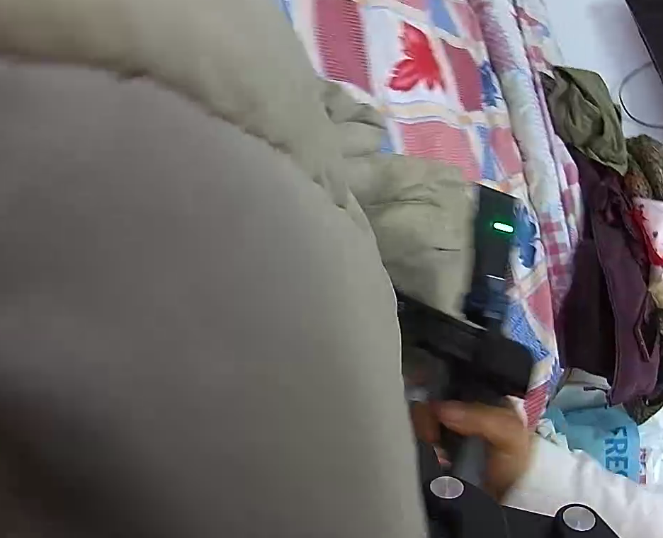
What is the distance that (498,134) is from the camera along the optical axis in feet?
2.408

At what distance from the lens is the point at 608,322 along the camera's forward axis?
26.25 inches

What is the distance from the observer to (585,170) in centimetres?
76.6

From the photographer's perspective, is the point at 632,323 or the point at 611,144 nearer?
the point at 632,323

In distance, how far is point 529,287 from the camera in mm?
684

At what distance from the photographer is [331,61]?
48.1cm

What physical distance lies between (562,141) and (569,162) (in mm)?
46

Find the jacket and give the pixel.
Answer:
[86,247]

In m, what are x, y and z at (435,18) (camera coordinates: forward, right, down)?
(0.691, 0.193, -0.460)

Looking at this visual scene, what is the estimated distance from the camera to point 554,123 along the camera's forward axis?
30.52 inches

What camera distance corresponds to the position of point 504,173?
720mm

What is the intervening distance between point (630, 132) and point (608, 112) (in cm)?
36.8

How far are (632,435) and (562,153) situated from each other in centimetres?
65.6

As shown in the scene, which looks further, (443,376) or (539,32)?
(539,32)

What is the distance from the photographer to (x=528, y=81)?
2.592 ft

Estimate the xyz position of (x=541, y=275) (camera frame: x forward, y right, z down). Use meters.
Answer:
(0.726, 0.379, 0.009)

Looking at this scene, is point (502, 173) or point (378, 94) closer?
point (378, 94)

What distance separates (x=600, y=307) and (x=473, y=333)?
0.608 m
